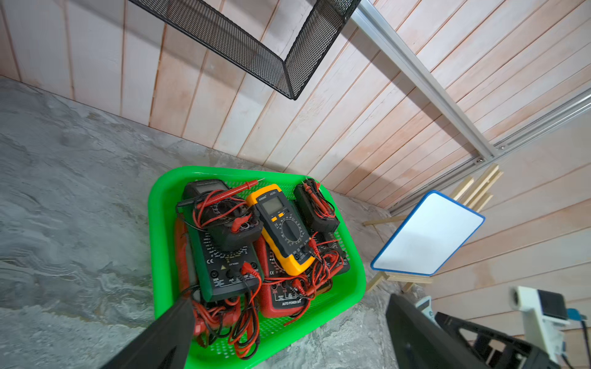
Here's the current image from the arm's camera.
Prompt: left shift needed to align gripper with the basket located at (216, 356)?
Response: Yes.

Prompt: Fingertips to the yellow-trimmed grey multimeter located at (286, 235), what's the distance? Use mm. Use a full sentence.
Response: From the fingertips, the distance to the yellow-trimmed grey multimeter located at (286, 235) comes to 228 mm.

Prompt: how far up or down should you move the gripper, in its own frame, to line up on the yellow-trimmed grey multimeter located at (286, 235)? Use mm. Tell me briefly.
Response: It's 118 mm down.

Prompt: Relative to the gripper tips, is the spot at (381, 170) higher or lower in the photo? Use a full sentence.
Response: In the photo, the spot at (381, 170) appears higher than the gripper tips.

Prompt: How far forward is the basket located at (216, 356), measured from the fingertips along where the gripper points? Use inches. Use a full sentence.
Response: The remaining forward travel before the fingers are even with the basket located at (216, 356) is 2.7 in.

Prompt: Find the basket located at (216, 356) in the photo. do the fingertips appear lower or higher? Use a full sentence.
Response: In the photo, the fingertips appear higher than the basket located at (216, 356).

